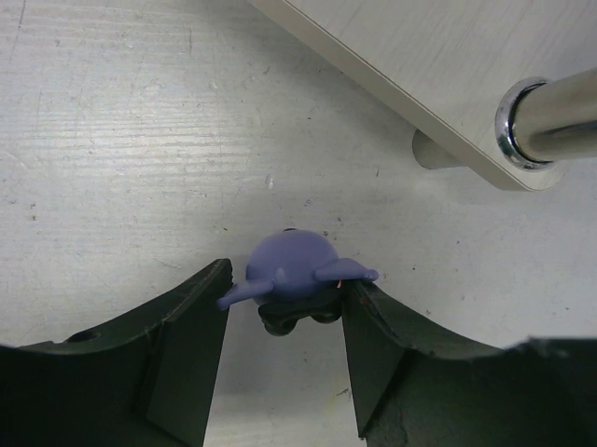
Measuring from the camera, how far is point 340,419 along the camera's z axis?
194mm

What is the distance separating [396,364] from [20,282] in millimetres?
172

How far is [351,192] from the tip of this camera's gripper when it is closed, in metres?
0.058

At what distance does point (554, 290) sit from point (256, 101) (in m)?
0.195

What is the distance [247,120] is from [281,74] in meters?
0.027

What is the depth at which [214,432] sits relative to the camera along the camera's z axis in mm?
184

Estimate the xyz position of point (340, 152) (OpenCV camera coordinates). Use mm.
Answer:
(21, -37, 179)

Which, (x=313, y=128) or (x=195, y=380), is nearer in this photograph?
(x=195, y=380)

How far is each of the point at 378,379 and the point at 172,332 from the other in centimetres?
4.6

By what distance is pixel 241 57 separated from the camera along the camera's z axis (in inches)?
6.59

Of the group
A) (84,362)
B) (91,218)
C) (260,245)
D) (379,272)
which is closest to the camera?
(84,362)

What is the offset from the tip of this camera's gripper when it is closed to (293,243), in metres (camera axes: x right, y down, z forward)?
(0.004, -0.011, -0.013)

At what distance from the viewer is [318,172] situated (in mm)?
179

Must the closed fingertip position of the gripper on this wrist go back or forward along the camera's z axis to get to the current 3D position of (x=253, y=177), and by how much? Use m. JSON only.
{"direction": "forward", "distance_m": 0.025}

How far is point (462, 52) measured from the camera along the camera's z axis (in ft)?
0.384

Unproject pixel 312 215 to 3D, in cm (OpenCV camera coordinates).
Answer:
(0.8, -0.6, 18.0)

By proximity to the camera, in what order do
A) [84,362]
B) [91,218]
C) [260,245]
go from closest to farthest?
[84,362] < [260,245] < [91,218]

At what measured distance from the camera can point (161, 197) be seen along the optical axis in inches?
6.62

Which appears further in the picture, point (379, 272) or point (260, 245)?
point (379, 272)

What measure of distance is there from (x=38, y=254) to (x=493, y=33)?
0.655ft

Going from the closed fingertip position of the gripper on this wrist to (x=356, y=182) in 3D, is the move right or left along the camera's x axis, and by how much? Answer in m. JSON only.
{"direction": "right", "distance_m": 0.035}

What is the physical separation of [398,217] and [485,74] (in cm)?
8.3

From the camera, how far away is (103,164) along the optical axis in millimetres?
163

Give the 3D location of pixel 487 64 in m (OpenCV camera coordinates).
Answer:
(0.062, -0.053, 0.119)

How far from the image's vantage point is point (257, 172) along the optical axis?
174 mm

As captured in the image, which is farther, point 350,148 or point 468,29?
point 350,148

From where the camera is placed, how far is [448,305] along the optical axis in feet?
0.648
